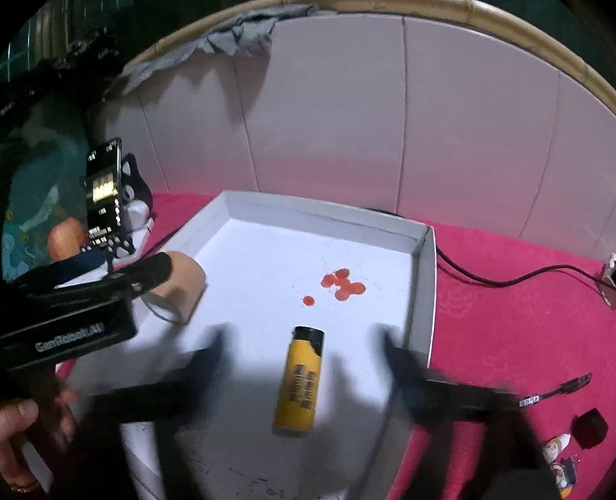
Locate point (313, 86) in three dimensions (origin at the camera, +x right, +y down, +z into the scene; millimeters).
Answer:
(7, -182, 228)

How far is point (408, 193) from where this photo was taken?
28.0 cm

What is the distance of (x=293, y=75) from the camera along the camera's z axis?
22.3cm

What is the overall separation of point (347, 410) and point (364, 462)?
42 mm

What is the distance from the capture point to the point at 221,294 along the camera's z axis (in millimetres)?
227

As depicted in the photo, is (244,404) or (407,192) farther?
(407,192)

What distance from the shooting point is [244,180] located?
0.341 m

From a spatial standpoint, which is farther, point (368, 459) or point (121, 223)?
point (121, 223)

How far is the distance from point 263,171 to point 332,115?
0.124 metres

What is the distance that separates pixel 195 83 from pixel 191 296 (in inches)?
10.89

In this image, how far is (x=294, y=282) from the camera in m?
0.233

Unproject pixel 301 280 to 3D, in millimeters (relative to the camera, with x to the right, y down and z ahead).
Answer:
(-6, 29, 233)

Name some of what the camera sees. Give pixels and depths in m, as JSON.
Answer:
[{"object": "table", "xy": [504, 311], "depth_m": 0.180}]

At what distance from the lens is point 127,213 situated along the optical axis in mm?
277

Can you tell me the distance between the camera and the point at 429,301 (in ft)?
0.548

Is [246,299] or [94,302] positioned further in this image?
[246,299]

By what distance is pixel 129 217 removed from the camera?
0.942 feet

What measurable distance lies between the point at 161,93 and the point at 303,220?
298 mm
